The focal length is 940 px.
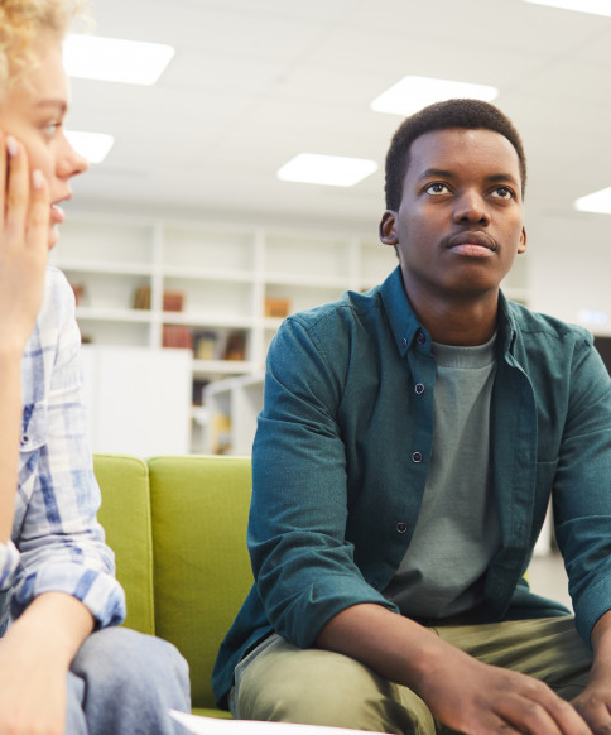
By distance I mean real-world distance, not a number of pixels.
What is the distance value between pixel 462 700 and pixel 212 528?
80 centimetres

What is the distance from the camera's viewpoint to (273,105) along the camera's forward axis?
582 centimetres

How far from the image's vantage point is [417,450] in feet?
4.70

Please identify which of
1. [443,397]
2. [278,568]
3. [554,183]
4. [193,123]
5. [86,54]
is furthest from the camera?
[554,183]

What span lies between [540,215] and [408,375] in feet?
23.6

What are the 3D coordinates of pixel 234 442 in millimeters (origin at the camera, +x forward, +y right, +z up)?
(5779, -437, -460)

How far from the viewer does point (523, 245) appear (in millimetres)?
1596

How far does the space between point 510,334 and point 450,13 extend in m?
3.33

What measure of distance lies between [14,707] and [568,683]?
2.90 feet

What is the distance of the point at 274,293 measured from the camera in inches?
347

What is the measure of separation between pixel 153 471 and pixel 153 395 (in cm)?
381

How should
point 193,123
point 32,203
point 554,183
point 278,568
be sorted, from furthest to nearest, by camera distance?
1. point 554,183
2. point 193,123
3. point 278,568
4. point 32,203

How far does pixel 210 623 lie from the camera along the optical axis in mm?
1702

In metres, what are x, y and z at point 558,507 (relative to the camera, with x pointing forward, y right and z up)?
(1.51, 0.41, -0.22)

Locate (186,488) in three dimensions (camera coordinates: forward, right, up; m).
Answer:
(1.76, -0.22, -0.22)

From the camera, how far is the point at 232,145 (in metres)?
6.67

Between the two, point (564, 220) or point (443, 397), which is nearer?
point (443, 397)

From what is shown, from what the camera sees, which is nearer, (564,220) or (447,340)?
(447,340)

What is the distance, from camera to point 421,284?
153 centimetres

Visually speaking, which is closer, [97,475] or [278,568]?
[278,568]

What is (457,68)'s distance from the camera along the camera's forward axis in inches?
201

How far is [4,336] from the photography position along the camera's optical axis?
2.83 feet

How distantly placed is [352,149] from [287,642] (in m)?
5.72
